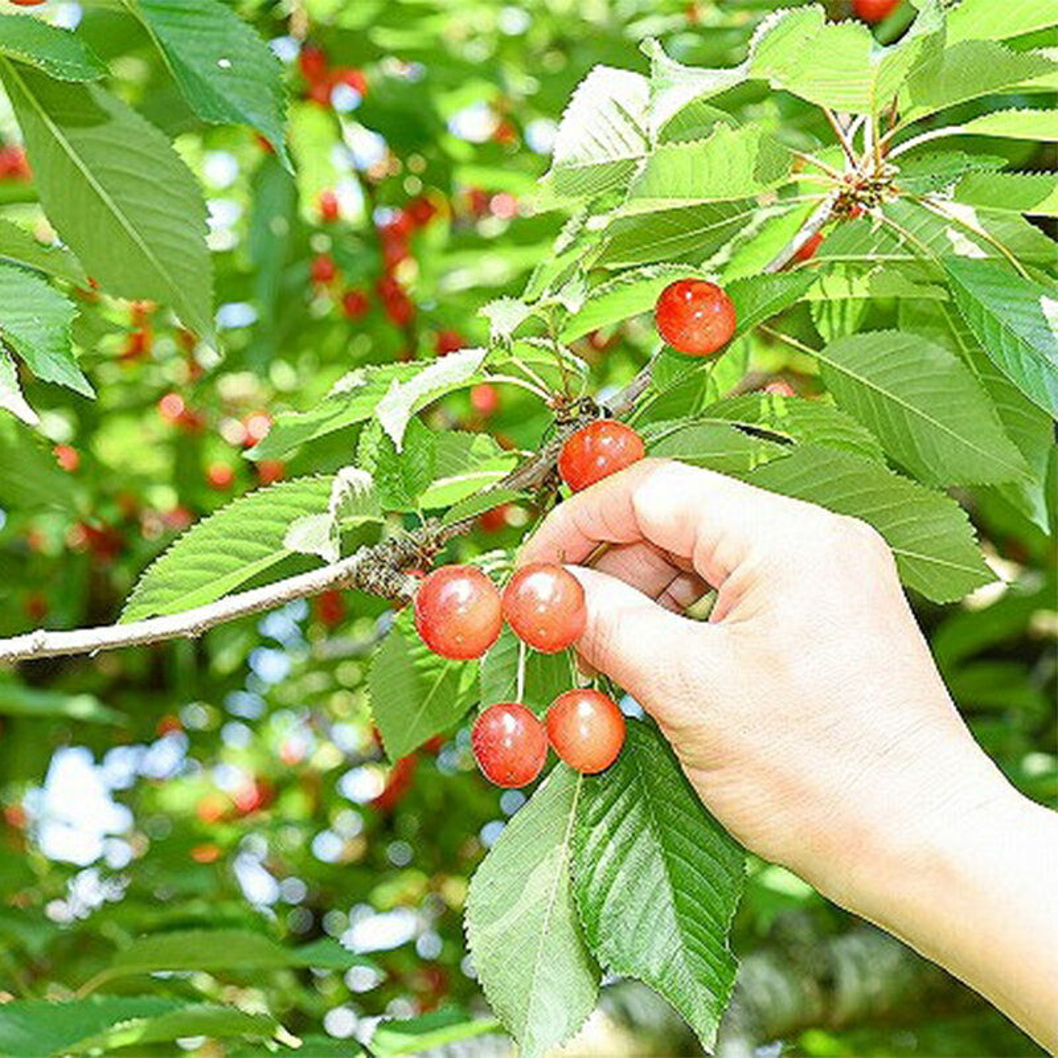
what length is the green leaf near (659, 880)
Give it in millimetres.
82

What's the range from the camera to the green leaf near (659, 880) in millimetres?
656

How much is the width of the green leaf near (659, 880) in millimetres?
42

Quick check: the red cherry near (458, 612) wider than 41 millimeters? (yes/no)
No

